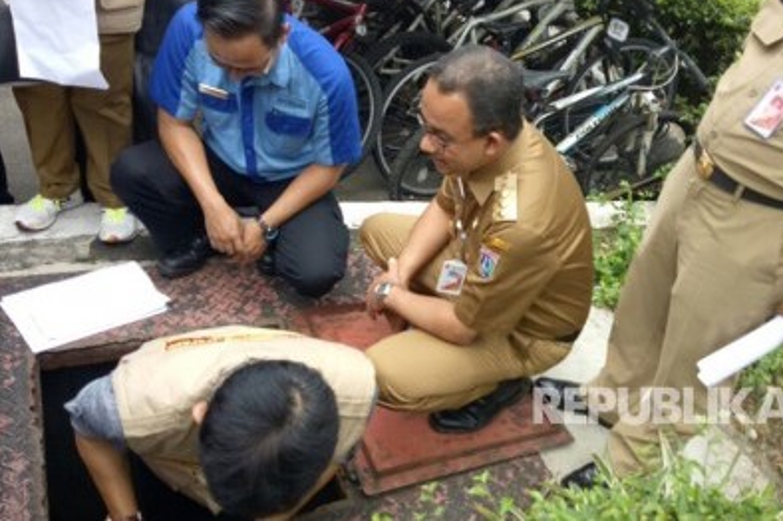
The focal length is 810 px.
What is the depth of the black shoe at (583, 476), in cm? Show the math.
Opposite edges: (561, 485), (598, 465)
Real size across the view ~ 13.6 cm
Size in the image = sqrt((598 - 561)**2 + (485 - 465)**2) = 42 px
Depth = focal length * real size / size in the image = 810 * 13.6 / 42 = 262.3 cm
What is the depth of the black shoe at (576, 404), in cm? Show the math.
Opposite edges: (533, 380), (611, 427)
Real size across the view ~ 33.5 cm
Size in the image = sqrt((611 - 533)**2 + (427 - 380)**2) = 91 px
Depth = focal length * real size / size in the image = 810 * 33.5 / 91 = 298.2 cm
